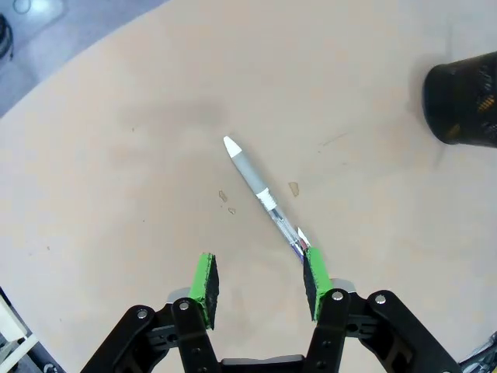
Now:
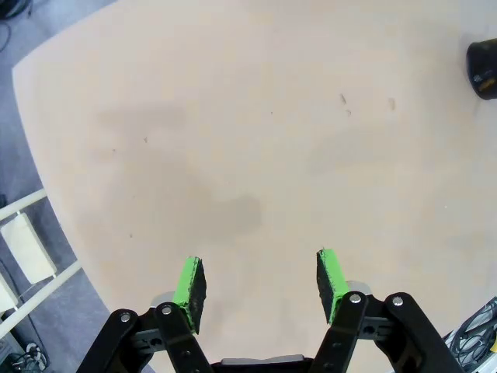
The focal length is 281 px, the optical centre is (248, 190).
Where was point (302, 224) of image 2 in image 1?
hidden
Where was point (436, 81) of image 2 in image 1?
[368, 141]
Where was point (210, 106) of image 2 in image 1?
[88, 219]
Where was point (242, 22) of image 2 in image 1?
[101, 125]
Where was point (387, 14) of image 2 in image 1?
[286, 62]
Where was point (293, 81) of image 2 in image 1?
[161, 184]
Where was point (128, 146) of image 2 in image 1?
[38, 254]
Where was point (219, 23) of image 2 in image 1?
[80, 130]
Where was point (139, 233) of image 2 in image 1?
[65, 321]
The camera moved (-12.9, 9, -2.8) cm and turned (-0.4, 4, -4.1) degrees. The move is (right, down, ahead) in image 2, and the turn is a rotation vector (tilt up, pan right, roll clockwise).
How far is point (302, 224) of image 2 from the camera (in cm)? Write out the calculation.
Match in image 1: hidden, so can't triangulate
Estimated depth ~ 27.9 cm
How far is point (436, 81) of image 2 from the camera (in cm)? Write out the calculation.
Match in image 1: (368, 141)
Lens distortion: too large to triangulate
Estimated depth ~ 25.8 cm
